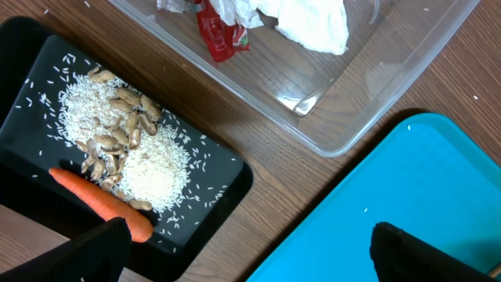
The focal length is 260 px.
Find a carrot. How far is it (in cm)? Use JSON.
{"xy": [108, 207], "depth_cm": 29.2}
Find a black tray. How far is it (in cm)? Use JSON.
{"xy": [34, 50], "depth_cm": 25.6}
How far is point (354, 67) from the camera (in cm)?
28.2
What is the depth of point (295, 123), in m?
0.297
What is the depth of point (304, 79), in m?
0.283
